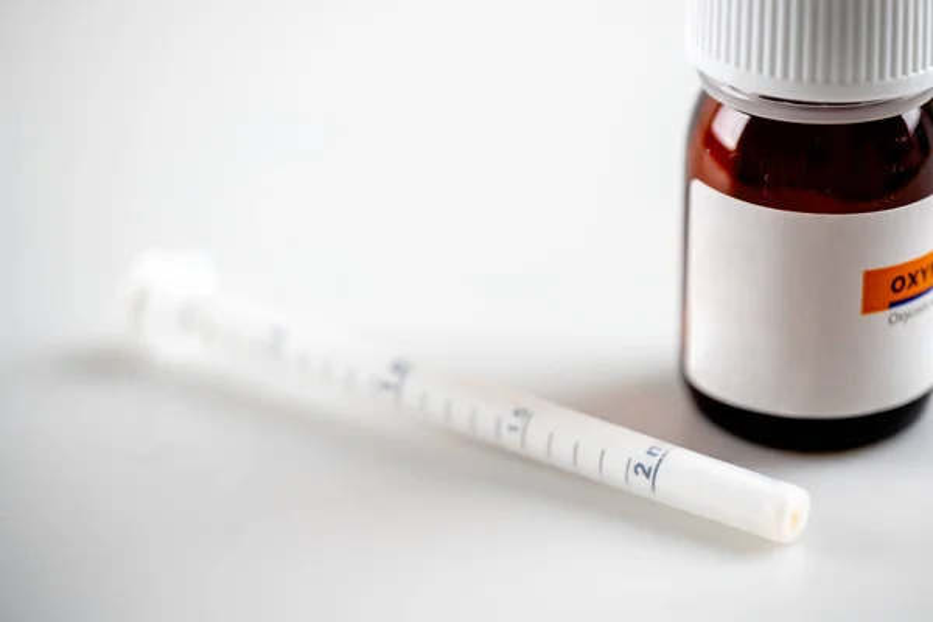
**How far back from the lens is the oral medication syringe seen at <440, 400>? Report lengths in m. No need to be exact. Leave out the unit.**
0.29

